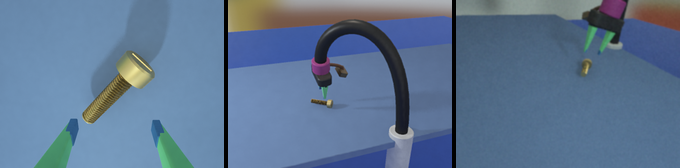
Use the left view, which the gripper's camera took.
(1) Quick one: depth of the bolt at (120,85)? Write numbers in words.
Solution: one hundred fifty-two millimetres
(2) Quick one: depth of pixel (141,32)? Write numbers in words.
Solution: one hundred fifty-five millimetres
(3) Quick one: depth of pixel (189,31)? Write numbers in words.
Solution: one hundred forty-two millimetres
